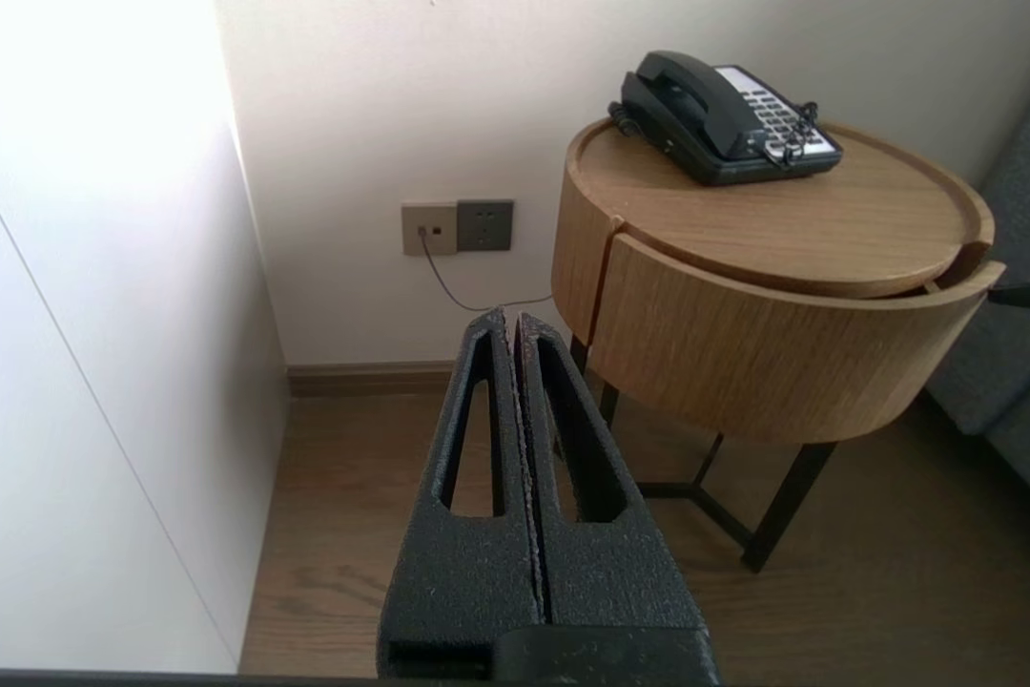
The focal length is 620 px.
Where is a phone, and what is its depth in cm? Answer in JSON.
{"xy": [737, 135], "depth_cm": 58.4}
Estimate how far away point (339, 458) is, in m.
1.106
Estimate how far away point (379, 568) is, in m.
0.956
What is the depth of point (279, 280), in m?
1.027
